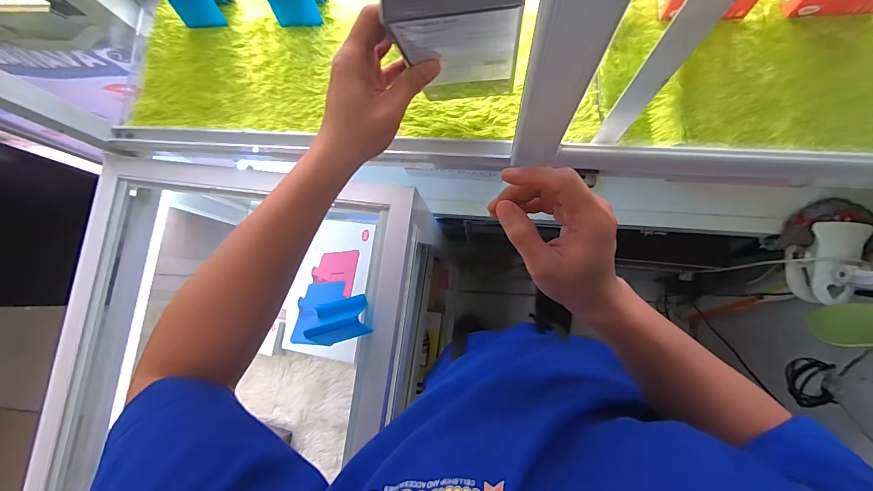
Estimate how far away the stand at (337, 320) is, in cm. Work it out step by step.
Endpoints: (304, 337), (365, 295)
Actual size ≈ 7.9 cm
Apparent size = sqrt((365 - 304)^2 + (337 - 295)^2) = 74 px
Focal length ≈ 390 px
Distance = focal length * actual size / apparent size = 390 * 7.9 / 74 = 41.6 cm
